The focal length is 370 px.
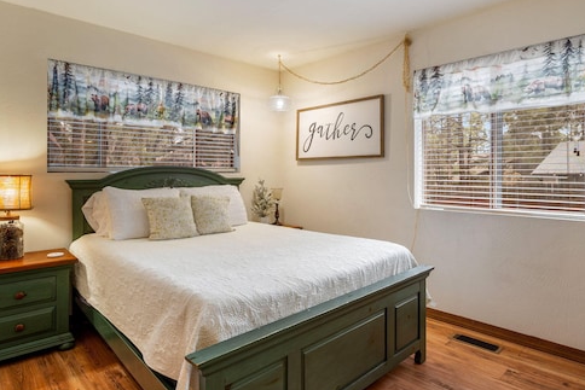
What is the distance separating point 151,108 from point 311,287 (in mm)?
2606

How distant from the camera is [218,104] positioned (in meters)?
4.09

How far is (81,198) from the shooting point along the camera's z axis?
3.12m

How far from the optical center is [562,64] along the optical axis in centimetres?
261

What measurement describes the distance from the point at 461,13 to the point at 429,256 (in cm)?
210

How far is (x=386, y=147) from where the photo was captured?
144 inches

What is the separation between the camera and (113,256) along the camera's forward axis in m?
2.44

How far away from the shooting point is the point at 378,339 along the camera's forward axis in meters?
2.23

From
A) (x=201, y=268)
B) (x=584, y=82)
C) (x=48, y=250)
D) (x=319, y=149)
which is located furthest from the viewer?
(x=319, y=149)

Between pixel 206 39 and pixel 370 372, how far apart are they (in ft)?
10.5

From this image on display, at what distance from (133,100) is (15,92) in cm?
92

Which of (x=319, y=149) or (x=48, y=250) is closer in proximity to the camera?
(x=48, y=250)

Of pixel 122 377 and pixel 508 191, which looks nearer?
pixel 122 377

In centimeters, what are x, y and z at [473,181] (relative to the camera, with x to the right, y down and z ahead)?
(154, -12, 314)

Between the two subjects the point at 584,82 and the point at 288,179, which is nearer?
the point at 584,82

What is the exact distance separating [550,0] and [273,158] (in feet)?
10.1

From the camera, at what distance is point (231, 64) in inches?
166

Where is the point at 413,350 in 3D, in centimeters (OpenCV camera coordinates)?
(81, 104, 252)

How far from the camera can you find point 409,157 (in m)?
3.48

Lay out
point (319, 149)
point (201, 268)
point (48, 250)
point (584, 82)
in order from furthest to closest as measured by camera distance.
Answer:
point (319, 149), point (48, 250), point (584, 82), point (201, 268)

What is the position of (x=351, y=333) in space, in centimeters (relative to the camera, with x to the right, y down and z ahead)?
(32, 75, 203)

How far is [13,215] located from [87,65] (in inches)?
54.8

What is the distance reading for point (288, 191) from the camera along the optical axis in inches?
184
